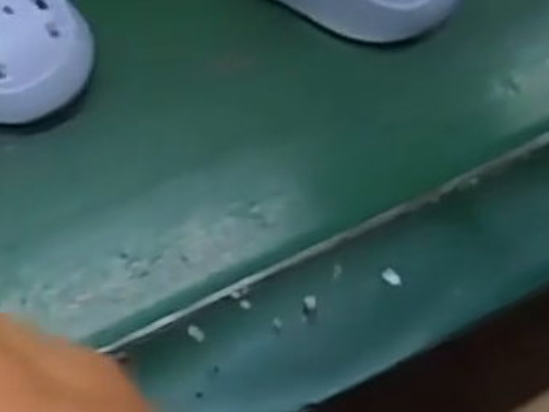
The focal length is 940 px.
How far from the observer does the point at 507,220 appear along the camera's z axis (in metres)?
0.389

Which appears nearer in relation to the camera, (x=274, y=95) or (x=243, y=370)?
(x=243, y=370)

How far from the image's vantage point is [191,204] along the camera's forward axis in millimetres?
384

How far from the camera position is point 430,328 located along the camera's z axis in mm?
371

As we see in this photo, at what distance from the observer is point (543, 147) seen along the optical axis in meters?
0.400

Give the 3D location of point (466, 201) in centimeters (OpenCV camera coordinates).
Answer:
(7.7, -0.2, 39.1)

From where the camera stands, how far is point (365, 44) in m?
0.407

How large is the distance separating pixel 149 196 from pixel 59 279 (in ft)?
0.167

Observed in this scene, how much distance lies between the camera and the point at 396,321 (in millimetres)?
373

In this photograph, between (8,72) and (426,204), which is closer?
(8,72)

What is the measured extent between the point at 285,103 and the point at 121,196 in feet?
0.261

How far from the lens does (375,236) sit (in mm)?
384

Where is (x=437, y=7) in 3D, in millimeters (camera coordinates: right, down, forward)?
(66, -82, 393)

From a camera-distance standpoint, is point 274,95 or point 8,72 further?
point 274,95

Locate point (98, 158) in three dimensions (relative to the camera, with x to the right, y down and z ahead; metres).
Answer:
(-0.075, -0.020, 0.393)

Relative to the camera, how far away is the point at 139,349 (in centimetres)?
35.9

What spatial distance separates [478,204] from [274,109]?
9.1 centimetres

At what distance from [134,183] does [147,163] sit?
10 mm

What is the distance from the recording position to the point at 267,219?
379 mm

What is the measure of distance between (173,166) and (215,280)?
54mm

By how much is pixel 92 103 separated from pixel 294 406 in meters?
0.154
